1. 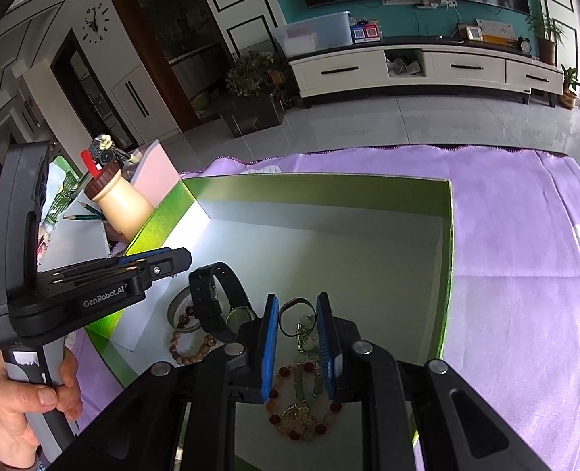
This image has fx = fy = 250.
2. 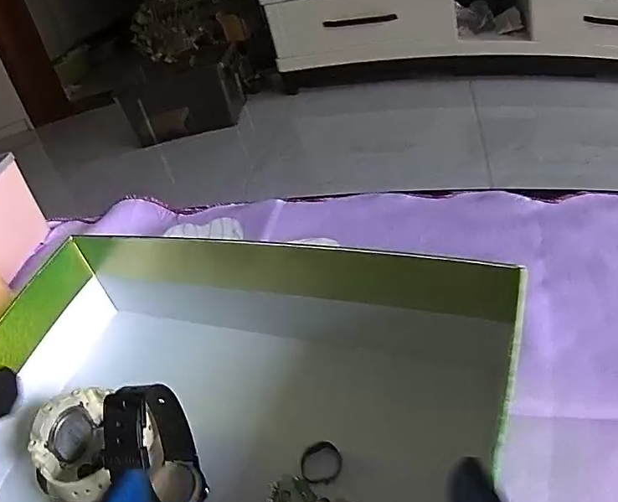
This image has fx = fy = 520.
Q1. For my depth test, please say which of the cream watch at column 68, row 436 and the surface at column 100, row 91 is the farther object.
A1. The surface at column 100, row 91

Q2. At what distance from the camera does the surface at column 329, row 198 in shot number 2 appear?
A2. 41.5 centimetres

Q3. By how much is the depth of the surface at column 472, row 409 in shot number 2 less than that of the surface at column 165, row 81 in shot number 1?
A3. 171.6 centimetres

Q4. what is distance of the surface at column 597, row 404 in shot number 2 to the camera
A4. 22.6 centimetres

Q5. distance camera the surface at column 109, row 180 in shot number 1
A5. 25.3 centimetres

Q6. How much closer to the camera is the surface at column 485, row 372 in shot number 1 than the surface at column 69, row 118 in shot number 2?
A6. 224.2 centimetres

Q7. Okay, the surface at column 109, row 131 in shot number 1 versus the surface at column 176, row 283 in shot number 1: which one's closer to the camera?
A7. The surface at column 176, row 283 in shot number 1

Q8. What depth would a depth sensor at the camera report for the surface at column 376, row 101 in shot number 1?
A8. 137.8 centimetres

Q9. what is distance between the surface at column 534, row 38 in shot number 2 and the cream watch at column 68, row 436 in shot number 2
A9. 168.5 centimetres

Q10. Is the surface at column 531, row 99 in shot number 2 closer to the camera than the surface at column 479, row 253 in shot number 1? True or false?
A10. False

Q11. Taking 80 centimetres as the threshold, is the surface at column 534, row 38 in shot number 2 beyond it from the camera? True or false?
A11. True

